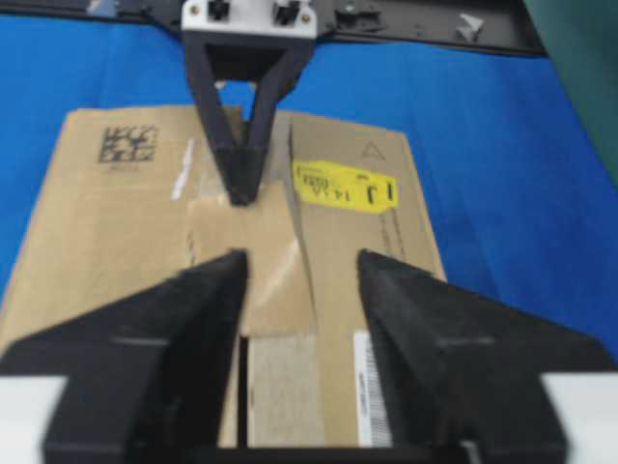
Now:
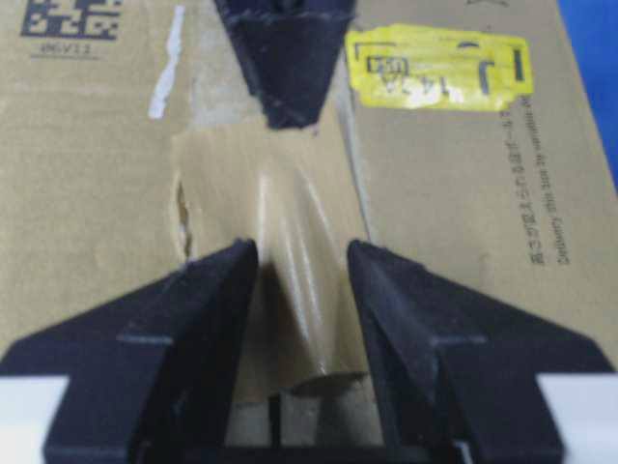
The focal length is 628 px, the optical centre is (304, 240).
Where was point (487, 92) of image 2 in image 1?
[371, 203]
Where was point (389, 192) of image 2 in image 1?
[310, 248]
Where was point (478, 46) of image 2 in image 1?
[367, 178]
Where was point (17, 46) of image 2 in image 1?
[96, 168]
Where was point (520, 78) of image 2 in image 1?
[391, 198]
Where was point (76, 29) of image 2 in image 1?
[130, 156]
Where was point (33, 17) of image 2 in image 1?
[105, 152]
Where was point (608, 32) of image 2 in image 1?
[477, 199]
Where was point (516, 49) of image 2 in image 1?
[389, 183]
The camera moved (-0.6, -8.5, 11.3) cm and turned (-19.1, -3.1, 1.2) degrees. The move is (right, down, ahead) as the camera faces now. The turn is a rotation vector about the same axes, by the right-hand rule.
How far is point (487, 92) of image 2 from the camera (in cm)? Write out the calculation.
Match in image 1: (371, 203)
Lens distortion: small
Without the rotation = (371, 203) rotated by (19.1, 3.1, -1.2) degrees = (410, -23)
Disparity in y = -23 - 92 = -115 px
Pixels from centre = -23 - 240 = -263 px
Depth = (focal length * move down - pixels from centre * move ahead) / disparity = (628 * (-8.5) - (-263) * 11.3) / (-115) = (-5338 - (-2971.9)) / (-115) = -2366.1 / (-115) = 20.6 cm
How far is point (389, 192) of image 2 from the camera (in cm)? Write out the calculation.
Match in image 1: (310, 248)
Lens distortion: small
Without the rotation = (310, 248) rotated by (19.1, 3.1, -1.2) degrees = (343, 31)
Disparity in y = 31 - 192 = -161 px
Pixels from centre = 31 - 240 = -209 px
Depth = (focal length * move down - pixels from centre * move ahead) / disparity = (628 * (-8.5) - (-209) * 11.3) / (-161) = (-5338 - (-2361.7)) / (-161) = -2976.3 / (-161) = 18.5 cm
